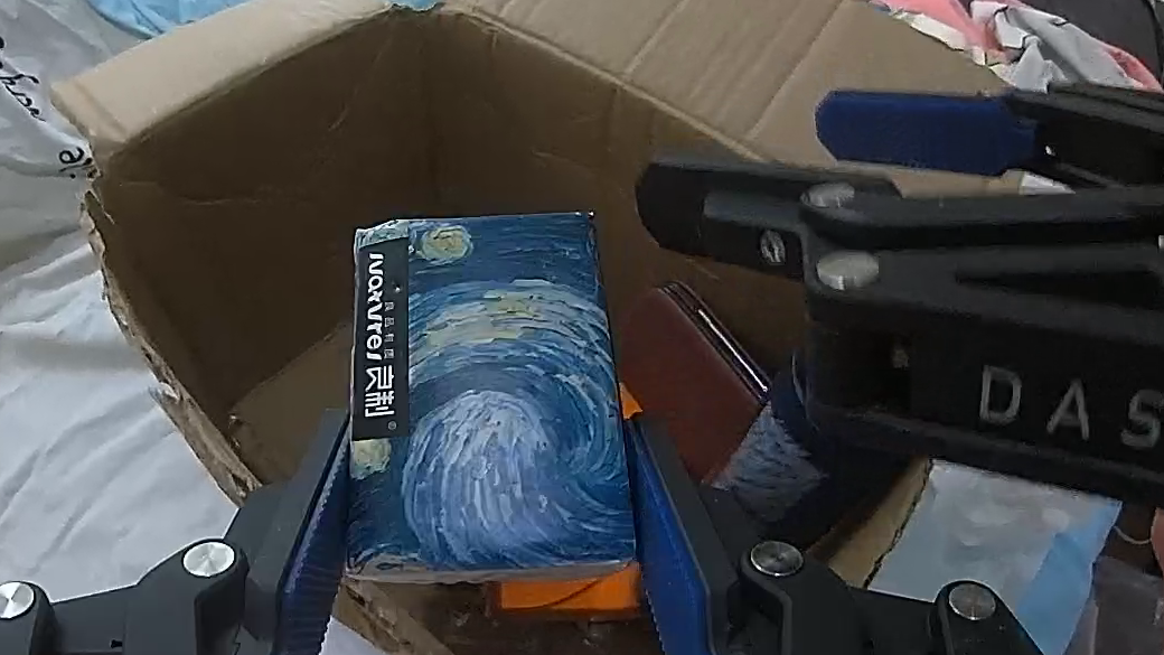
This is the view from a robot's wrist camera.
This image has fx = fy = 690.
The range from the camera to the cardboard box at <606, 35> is 233 mm.
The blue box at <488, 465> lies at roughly 101 mm from the camera.
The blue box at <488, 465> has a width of 42 mm.
